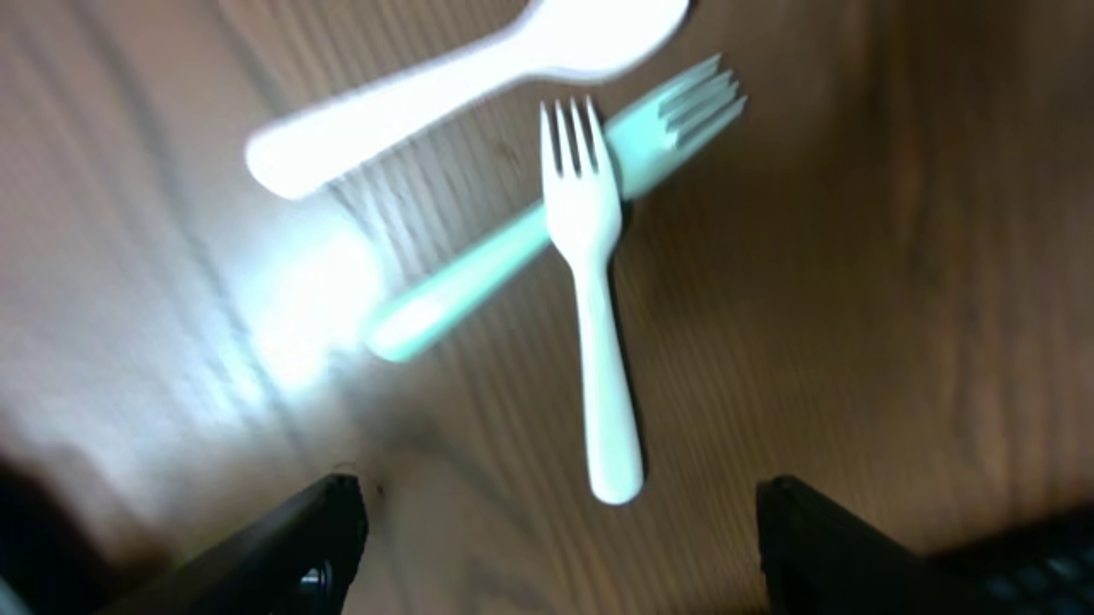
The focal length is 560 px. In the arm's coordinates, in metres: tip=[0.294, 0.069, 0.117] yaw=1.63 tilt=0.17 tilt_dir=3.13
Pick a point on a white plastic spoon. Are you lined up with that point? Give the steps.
White plastic spoon: pixel (575, 40)
Spot straight below the gripper: (546, 303)
Gap right in the picture ≈ 0.009 m
Gap up in the picture ≈ 0.094 m
Picture right, in the arm's axes = (cos(yaw), sin(yaw)) = (cos(1.63), sin(1.63)) = (-0.059, 0.998)
Picture up, in the arm's axes = (-sin(yaw), cos(yaw)) = (-0.998, -0.059)
Move = gap right * picture right + gap up * picture up = 0.009 * (-0.059, 0.998) + 0.094 * (-0.998, -0.059) = (-0.094, 0.003) m
Goal = tip + move = (0.294, 0.069) + (-0.094, 0.003) = (0.200, 0.072) m
Length of the move = sqrt((-0.094)^2 + 0.003^2) = 0.094 m
Lined up (within 0.02 m)? 0.094 >= 0.02, so no
